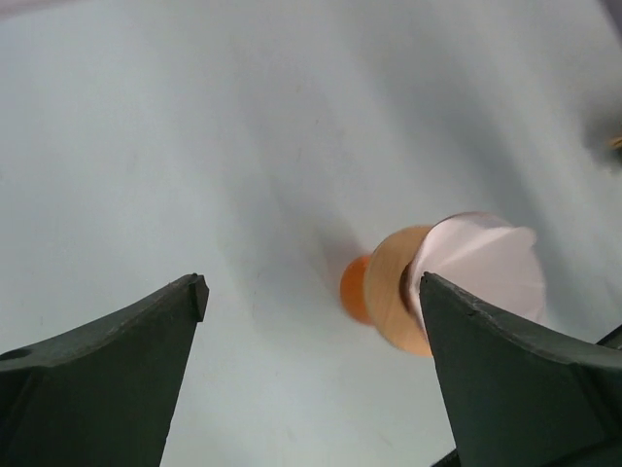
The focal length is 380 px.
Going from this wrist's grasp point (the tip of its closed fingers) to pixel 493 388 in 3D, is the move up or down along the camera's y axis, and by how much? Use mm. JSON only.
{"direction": "down", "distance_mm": 19}

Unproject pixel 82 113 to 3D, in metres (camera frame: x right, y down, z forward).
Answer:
(-0.262, -0.138, 0.424)

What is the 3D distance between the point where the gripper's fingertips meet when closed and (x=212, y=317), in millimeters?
307

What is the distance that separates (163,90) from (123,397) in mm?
438

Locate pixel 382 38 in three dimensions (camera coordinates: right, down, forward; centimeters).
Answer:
(9.7, -28.2, 53.7)

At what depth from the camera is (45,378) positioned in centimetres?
6.4

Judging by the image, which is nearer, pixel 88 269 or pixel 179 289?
pixel 179 289

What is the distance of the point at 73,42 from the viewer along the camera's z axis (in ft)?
1.417

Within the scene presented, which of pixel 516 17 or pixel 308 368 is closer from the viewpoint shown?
pixel 308 368

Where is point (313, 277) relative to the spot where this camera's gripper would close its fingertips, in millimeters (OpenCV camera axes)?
(1, 32, 312)

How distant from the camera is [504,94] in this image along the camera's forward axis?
1.888 ft

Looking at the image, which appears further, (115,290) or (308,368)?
(308,368)

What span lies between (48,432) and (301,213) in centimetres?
41.0

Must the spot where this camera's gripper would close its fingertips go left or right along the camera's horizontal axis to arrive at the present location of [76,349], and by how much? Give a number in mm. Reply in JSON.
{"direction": "left", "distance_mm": 48}

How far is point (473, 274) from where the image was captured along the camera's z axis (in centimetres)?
27.5

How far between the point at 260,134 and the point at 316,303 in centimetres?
21.8

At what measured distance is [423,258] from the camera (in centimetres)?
26.6

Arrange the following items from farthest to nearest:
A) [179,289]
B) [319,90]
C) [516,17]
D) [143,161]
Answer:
1. [516,17]
2. [319,90]
3. [143,161]
4. [179,289]

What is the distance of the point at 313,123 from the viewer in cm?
49.2

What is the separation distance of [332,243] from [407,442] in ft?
0.846

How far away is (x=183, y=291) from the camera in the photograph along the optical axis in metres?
0.131

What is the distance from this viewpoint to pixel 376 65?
20.80 inches

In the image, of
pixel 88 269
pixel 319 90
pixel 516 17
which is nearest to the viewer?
pixel 88 269

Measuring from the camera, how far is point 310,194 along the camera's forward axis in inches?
18.75

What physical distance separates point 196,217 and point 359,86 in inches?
11.01

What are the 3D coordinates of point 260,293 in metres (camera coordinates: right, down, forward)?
(-0.062, 0.066, 0.443)

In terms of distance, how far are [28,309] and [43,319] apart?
0.017 metres
